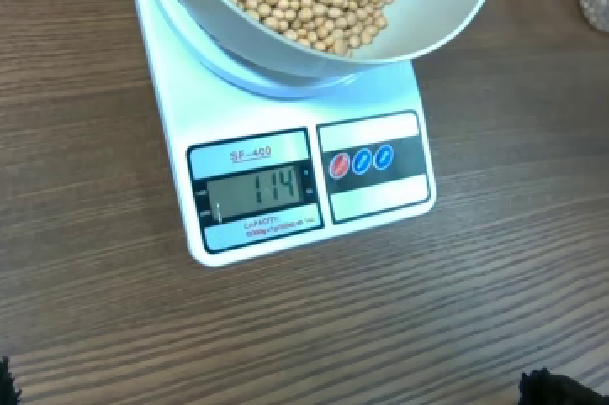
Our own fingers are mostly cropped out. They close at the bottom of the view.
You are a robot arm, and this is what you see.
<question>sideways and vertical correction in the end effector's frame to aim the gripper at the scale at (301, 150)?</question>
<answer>Right: 1.0 centimetres, then down: 3.1 centimetres.</answer>
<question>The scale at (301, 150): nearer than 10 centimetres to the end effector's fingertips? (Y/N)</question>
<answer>N.</answer>
